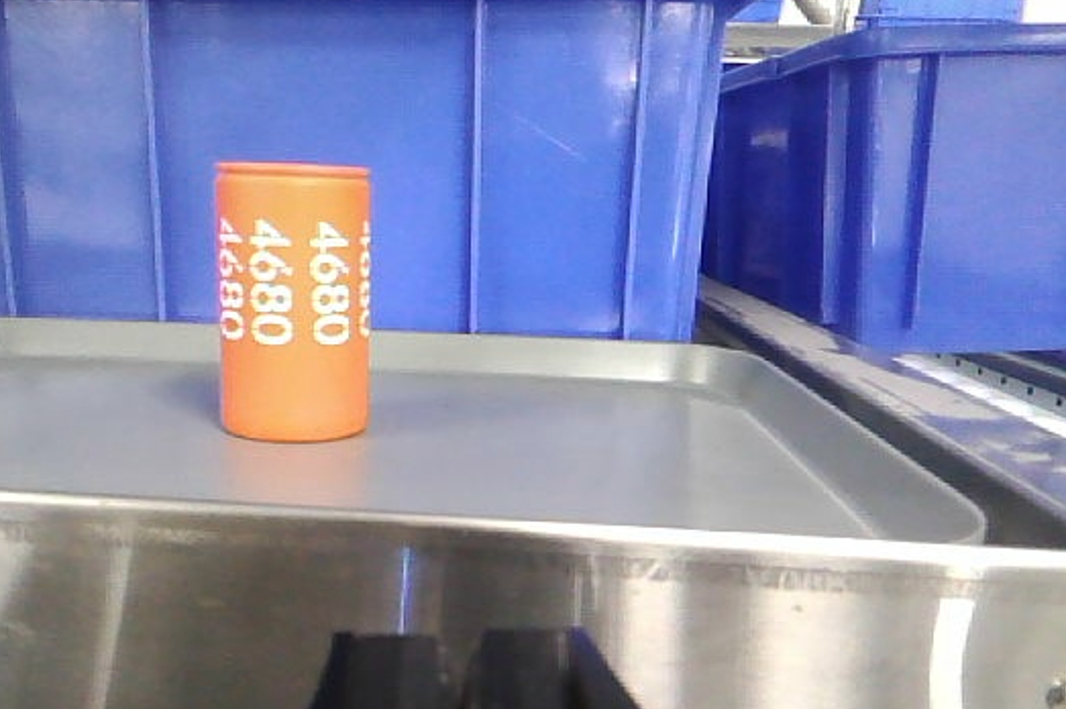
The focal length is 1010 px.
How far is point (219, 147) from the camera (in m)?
0.428
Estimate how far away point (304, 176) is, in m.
0.281
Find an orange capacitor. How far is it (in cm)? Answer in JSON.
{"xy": [292, 219], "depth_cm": 28.3}
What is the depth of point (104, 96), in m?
0.423
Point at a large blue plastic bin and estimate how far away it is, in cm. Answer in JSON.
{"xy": [526, 111], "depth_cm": 41.7}
